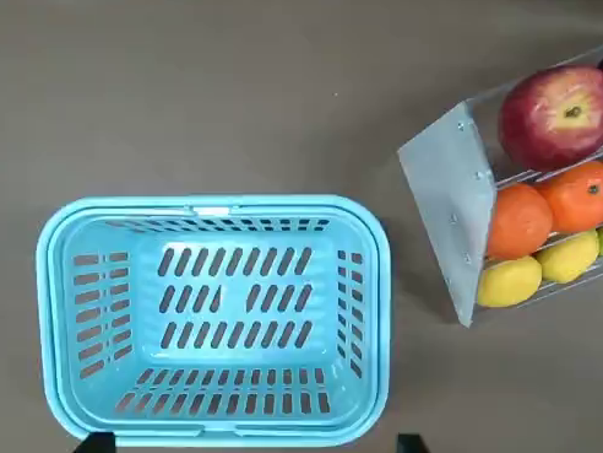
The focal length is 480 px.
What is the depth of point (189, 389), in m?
0.54
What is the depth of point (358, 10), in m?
0.57
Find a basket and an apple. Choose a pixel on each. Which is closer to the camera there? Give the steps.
Basket: pixel (206, 319), depth ~ 61.4 cm
Apple: pixel (558, 114), depth ~ 34.1 cm
Compare the depths: 34.1 < 61.4
Closer to the camera: apple
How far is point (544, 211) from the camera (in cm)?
44.1
